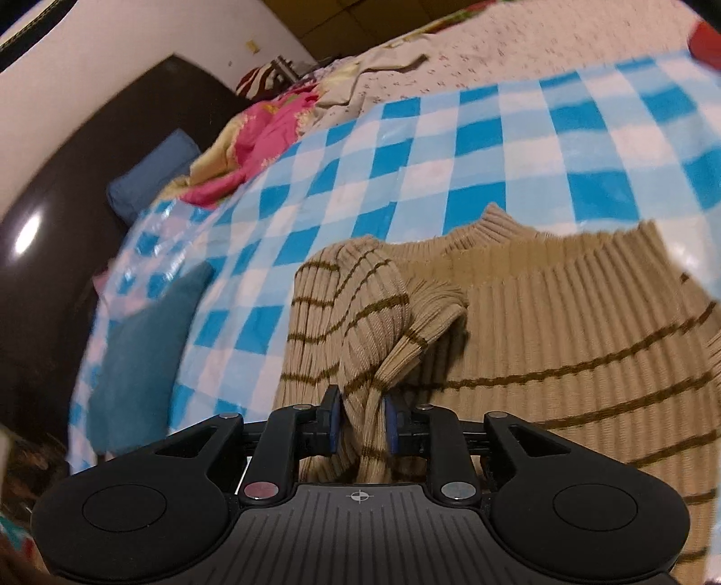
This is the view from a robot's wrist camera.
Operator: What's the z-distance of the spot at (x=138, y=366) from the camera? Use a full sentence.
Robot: Relative to the camera, the spot at (x=138, y=366) sits at a depth of 38.1 cm.
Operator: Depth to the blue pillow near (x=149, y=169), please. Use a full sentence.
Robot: From where the picture was taken, the blue pillow near (x=149, y=169) is about 83.7 cm away.
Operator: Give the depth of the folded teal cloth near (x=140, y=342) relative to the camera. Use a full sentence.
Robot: The folded teal cloth near (x=140, y=342) lies at roughly 40.2 cm from the camera.
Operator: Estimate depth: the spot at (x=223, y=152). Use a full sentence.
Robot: By my estimate, the spot at (x=223, y=152) is 74.9 cm from the camera.
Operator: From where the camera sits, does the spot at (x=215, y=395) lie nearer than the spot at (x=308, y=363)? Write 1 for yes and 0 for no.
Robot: 0
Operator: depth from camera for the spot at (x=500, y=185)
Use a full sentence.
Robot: The picture puts the spot at (x=500, y=185) at a depth of 25.4 cm.
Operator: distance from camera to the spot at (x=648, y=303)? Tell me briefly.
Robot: The scene depth at the spot at (x=648, y=303) is 12.5 cm.
